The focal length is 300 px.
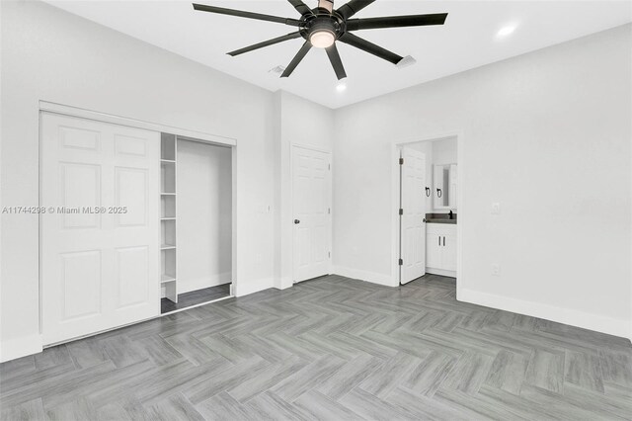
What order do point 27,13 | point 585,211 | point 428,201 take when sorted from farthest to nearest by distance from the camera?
point 428,201 > point 585,211 > point 27,13

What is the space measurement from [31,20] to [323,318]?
3845 millimetres

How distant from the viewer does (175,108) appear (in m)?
3.50

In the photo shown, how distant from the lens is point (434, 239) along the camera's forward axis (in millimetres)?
5363

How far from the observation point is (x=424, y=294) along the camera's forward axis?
14.1 ft

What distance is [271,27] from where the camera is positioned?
9.69ft

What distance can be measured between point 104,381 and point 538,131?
15.3ft

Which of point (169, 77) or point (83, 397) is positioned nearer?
point (83, 397)

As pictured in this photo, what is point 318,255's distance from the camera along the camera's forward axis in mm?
5164

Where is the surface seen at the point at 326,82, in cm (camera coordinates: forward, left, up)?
(422, -14, 177)

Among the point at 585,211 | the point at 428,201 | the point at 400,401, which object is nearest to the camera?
the point at 400,401

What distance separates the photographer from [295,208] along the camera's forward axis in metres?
4.76

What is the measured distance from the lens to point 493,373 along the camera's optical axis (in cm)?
229

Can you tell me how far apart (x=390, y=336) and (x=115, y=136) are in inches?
132

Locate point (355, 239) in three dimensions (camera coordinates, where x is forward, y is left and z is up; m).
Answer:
(5.12, -0.66, -0.49)

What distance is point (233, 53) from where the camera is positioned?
252 centimetres

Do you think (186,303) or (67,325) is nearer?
(67,325)

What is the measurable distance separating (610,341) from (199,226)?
15.8ft

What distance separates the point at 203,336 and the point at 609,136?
4403 millimetres

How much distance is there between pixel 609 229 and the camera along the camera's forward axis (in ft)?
9.80

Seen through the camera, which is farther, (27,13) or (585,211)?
(585,211)

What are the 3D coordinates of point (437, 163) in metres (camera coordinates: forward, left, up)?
(5.96, -2.39, 0.92)

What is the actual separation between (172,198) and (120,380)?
2128 mm
